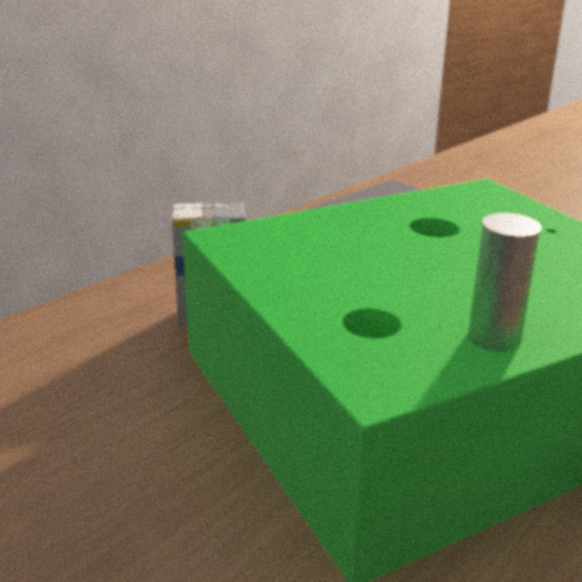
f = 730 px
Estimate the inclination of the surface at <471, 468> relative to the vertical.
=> 0 deg
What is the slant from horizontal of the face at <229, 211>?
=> 2 deg
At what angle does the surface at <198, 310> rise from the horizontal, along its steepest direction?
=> 90 deg
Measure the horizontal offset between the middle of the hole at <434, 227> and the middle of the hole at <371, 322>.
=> 9.1 centimetres
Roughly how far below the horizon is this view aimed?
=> 28 deg
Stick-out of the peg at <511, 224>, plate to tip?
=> 4.0 centimetres
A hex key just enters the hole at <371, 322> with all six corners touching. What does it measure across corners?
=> 2.0 centimetres
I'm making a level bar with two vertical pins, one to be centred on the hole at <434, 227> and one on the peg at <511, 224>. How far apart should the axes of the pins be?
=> 9.2 centimetres
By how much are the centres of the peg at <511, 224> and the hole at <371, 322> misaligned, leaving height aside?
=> 4.0 centimetres
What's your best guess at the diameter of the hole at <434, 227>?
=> 2.2 centimetres
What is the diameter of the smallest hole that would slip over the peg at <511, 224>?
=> 1.7 centimetres
